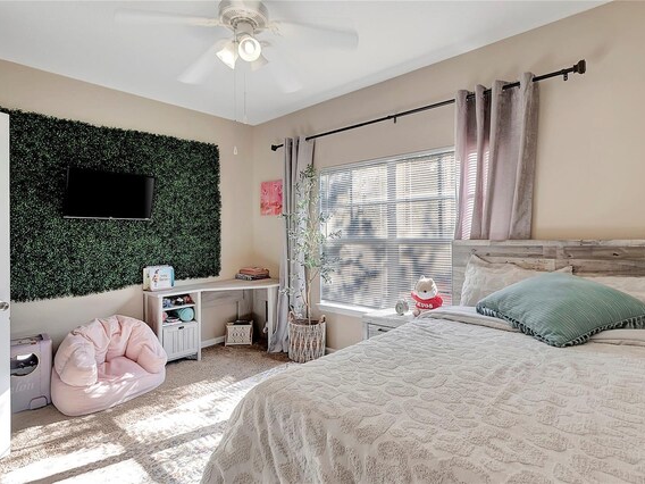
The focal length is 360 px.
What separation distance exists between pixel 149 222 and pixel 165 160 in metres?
0.67

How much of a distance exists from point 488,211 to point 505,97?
2.67ft

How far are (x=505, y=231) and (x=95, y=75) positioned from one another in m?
3.58

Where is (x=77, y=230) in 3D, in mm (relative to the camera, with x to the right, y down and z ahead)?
(-2168, -106, 3215)

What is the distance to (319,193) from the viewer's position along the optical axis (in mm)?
3861

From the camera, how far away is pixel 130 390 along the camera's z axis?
2815mm

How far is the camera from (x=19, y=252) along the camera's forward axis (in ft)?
9.41

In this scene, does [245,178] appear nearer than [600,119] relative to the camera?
No

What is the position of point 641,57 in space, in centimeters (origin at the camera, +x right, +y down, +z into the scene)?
(186, -108, 212)

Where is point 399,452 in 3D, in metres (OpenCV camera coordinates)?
(0.19, 0.52, 0.89)

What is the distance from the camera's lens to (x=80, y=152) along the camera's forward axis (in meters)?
3.22

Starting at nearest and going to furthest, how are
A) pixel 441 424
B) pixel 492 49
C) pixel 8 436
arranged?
pixel 441 424 → pixel 8 436 → pixel 492 49

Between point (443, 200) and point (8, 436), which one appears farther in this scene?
point (443, 200)

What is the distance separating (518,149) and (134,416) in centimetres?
327

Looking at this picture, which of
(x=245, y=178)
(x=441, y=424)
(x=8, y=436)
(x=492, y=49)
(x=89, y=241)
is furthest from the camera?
(x=245, y=178)

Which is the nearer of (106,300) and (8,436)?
(8,436)

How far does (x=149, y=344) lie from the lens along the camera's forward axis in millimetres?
3135

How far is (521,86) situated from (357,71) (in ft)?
4.30

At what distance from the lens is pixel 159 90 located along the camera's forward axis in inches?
137

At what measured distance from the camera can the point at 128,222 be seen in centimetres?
354

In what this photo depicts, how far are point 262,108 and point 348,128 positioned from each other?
43.4 inches

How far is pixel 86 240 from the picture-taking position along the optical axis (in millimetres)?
3276

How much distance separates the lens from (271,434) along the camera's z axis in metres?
1.18
